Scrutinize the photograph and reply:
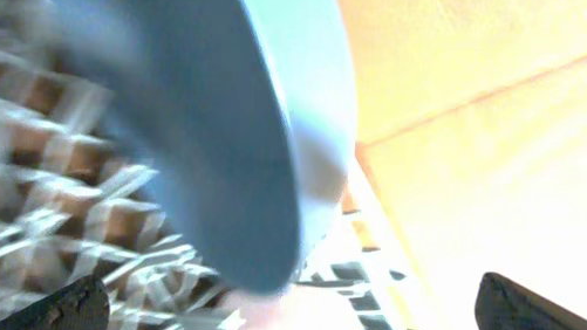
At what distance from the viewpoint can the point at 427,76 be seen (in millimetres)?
424

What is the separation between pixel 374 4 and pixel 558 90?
0.663 ft

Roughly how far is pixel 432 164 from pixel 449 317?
9.42 inches

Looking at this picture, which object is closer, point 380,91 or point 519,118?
point 519,118

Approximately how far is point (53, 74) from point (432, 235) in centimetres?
45.7

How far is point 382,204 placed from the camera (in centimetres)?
53.7

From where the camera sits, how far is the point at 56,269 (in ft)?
0.80

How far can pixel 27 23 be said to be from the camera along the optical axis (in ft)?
0.81

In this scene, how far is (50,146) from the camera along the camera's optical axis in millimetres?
258

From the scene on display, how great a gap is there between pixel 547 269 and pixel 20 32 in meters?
0.54

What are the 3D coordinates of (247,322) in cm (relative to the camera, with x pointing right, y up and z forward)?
(-3.4, -11.6, 27.7)

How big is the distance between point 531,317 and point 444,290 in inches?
19.79

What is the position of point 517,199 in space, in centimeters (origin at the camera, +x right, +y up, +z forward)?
(24.3, -3.7, 41.6)

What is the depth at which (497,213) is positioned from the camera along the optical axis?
0.44 meters

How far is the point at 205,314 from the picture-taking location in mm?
292

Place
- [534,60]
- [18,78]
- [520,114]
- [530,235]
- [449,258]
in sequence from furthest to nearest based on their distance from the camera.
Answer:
[449,258]
[530,235]
[520,114]
[534,60]
[18,78]

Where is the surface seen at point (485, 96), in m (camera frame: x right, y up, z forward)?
(0.197, 0.070, 0.394)

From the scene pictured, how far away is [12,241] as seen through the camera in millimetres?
230

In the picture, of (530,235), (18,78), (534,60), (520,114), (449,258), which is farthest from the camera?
(449,258)

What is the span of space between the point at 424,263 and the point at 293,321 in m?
0.32

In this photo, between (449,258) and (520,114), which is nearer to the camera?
(520,114)

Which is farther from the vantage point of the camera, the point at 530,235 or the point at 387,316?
the point at 530,235

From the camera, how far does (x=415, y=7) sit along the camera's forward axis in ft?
1.31
